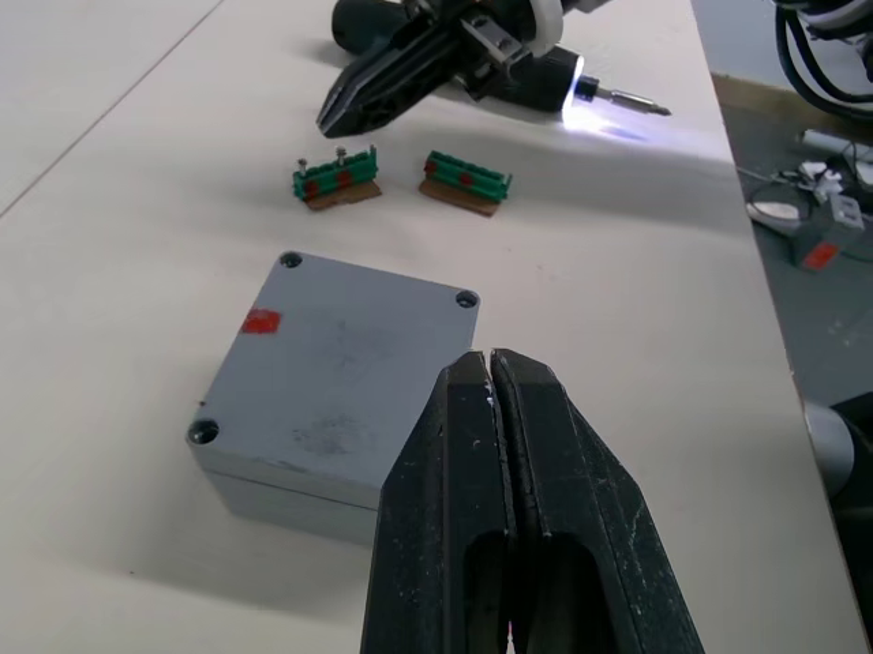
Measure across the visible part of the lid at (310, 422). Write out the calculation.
Physical span: about 9.2 cm
Endpoints: (262, 519), (386, 272)
Span in the image = sqrt((386 - 262)^2 + (519 - 272)^2) = 276 px
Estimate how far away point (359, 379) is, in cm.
15.7
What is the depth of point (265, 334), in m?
0.163
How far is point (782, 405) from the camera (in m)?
0.246
